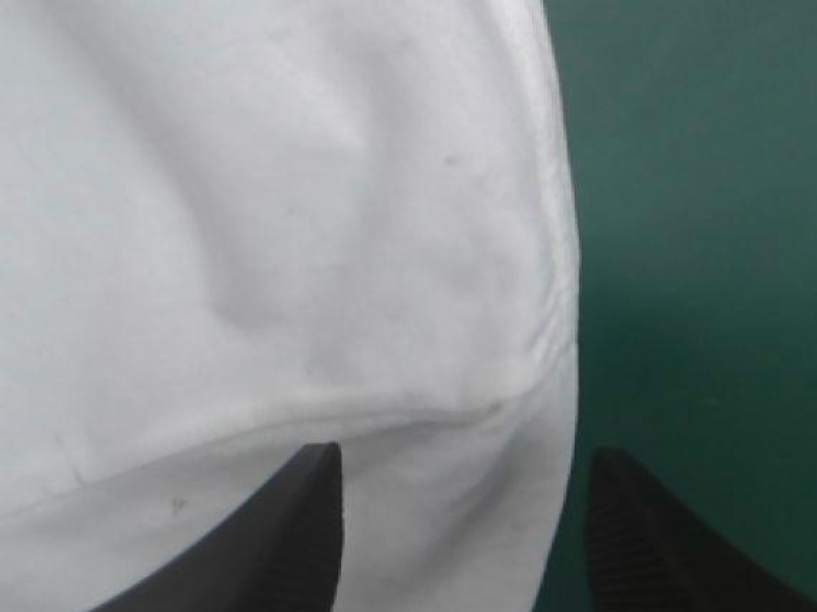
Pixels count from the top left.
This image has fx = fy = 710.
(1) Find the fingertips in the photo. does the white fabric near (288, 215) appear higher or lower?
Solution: In the photo, the white fabric near (288, 215) appears higher than the fingertips.
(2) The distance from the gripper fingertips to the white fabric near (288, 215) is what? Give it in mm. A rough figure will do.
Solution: Distance is 67 millimetres.
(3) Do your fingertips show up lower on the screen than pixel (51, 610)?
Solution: No.
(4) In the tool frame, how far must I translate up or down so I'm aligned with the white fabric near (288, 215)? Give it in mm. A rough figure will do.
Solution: Go 40 millimetres up.
